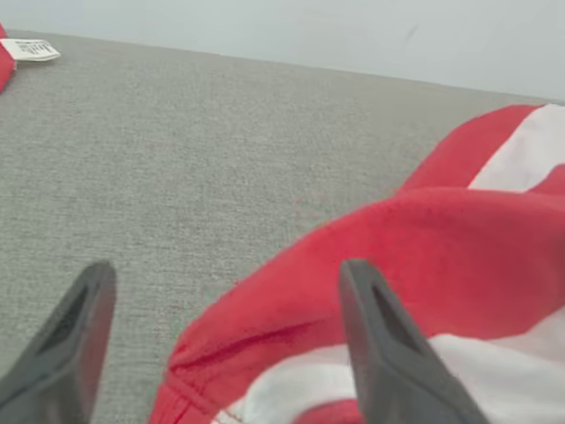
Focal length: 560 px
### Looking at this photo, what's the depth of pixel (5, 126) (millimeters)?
289 mm

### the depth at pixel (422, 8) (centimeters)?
65.5 cm

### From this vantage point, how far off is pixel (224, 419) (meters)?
0.130 m

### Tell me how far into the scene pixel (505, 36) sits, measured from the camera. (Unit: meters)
0.686 m

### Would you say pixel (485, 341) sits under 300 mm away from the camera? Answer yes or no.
yes

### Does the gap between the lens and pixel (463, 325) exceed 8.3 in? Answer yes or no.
no

